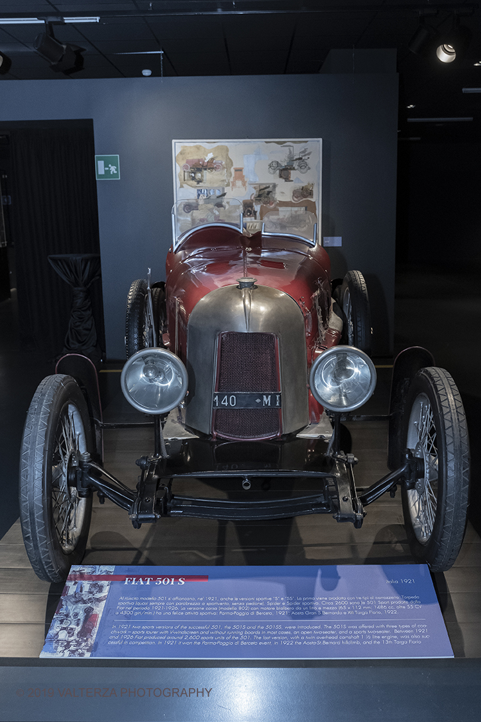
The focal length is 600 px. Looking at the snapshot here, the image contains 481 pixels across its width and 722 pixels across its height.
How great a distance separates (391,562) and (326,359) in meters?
1.00

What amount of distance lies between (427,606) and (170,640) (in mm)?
907

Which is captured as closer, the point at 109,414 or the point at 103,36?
the point at 109,414

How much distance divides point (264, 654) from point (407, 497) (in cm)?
115

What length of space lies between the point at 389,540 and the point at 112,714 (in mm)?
1551

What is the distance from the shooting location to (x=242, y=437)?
8.60ft

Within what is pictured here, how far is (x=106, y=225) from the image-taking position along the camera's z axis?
626 centimetres

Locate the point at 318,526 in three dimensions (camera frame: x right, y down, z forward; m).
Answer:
(0.39, 0.83, 3.00)

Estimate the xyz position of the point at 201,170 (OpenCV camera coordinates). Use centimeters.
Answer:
(-40, -192, 609)

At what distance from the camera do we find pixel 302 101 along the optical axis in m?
6.00

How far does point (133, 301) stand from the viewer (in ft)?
13.3

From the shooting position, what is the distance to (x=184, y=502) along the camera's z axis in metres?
2.35

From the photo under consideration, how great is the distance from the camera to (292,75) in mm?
5908

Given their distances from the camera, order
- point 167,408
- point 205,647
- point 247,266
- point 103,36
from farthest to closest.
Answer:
point 103,36 → point 247,266 → point 167,408 → point 205,647

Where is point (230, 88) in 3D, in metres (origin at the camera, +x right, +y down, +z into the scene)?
(-0.10, -2.71, 5.98)

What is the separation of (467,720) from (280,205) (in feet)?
16.9

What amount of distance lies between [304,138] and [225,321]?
408 cm

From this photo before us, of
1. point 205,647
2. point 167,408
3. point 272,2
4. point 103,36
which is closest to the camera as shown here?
point 205,647

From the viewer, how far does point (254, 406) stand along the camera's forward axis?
257 centimetres

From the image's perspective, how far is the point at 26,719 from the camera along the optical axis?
174cm

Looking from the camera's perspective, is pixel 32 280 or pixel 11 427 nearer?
pixel 11 427

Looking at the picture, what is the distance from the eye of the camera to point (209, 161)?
6062 mm

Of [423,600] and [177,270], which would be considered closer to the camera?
[423,600]
